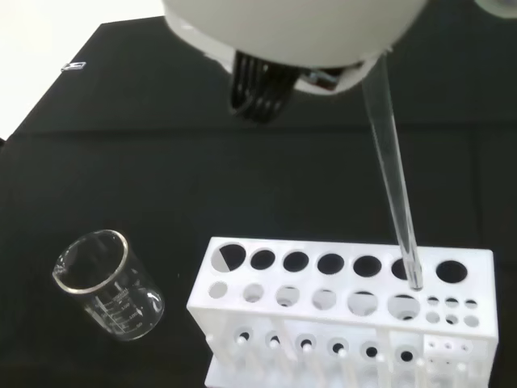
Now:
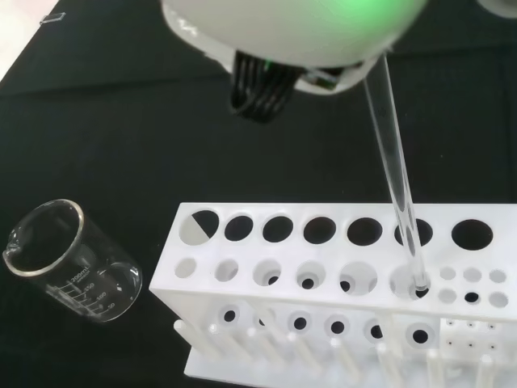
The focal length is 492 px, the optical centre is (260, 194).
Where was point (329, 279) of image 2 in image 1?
[340, 302]
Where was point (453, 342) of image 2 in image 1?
[434, 360]
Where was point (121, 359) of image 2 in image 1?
[146, 372]
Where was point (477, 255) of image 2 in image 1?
[456, 287]
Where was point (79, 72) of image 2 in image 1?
[101, 117]
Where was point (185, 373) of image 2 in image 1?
[205, 383]
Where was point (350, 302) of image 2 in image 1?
[357, 320]
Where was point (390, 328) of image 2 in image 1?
[386, 345]
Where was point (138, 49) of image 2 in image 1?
[156, 101]
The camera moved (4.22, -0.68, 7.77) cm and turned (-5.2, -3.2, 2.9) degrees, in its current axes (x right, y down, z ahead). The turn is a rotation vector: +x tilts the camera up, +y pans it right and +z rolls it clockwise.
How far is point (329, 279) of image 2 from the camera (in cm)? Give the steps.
Same point in image 1: (340, 302)
Lens distortion: small
With the camera's turn undone = (340, 302) rotated by (5.2, 3.2, -2.9) degrees = (371, 252)
Disparity in x = 371 - 329 = 42 px
Pixels from centre = 371 - 260 = 111 px
Depth = (focal length * move right - pixels from centre * move ahead) / disparity = (492 * 4.22 - 111 * 7.77) / 42 = (2076.24 - 862.47) / 42 = 1213.77 / 42 = 28.9 cm
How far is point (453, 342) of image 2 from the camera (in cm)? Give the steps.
Same point in image 1: (434, 360)
Lens distortion: small
With the camera's turn undone = (434, 360) rotated by (5.2, 3.2, -2.9) degrees = (468, 305)
Disparity in y = 305 - 342 = -37 px
Pixels from centre = 305 - 194 = 111 px
Depth = (focal length * move down - pixels from centre * move ahead) / disparity = (492 * (-0.68) - 111 * 7.77) / (-37) = (-334.56 - 862.47) / (-37) = -1197.03 / (-37) = 32.4 cm
